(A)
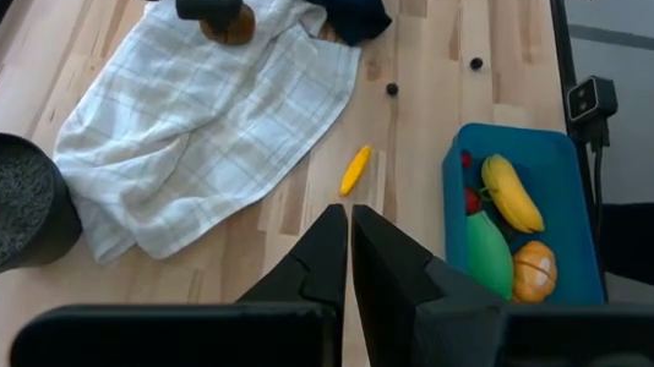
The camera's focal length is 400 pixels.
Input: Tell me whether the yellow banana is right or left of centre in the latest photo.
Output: right
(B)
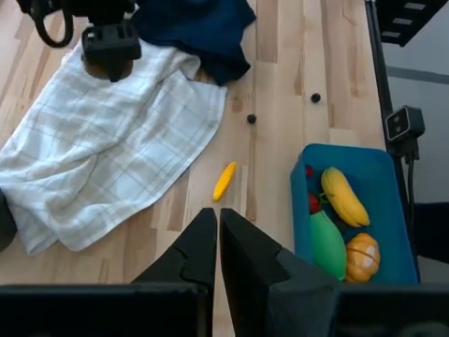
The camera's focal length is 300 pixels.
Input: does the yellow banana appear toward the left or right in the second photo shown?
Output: right
